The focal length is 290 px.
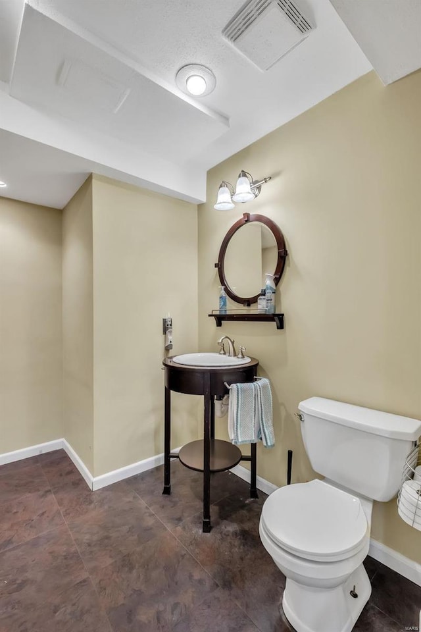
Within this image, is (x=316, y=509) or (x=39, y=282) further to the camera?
(x=39, y=282)

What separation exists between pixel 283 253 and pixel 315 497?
1.33 metres

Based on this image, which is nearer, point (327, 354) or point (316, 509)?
point (316, 509)

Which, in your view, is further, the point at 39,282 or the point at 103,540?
the point at 39,282

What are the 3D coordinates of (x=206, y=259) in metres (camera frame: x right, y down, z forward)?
(-0.04, -0.49, 2.50)

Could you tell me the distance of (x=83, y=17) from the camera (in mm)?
1201

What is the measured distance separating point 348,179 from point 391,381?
1.08 metres

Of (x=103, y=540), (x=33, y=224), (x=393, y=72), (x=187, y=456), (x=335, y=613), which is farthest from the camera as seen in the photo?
(x=33, y=224)

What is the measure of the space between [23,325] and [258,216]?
7.14ft

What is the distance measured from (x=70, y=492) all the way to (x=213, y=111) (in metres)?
2.69

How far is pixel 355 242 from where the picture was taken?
60.2 inches

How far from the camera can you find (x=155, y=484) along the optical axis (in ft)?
6.84

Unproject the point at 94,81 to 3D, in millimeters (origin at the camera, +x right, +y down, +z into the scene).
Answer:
(-593, -1194, 1469)

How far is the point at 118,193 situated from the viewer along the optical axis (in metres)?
2.12

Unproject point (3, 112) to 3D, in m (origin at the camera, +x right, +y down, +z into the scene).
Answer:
(-1.11, -1.09, 1.54)

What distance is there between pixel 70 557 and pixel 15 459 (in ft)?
4.45

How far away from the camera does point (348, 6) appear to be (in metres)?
1.03

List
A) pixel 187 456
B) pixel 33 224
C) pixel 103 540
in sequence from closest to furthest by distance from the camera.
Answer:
pixel 103 540
pixel 187 456
pixel 33 224

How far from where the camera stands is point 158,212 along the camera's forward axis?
234 cm

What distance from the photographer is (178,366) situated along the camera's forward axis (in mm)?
1795

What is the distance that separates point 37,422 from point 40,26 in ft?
8.84

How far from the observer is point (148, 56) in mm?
1384

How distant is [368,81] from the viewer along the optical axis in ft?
4.84
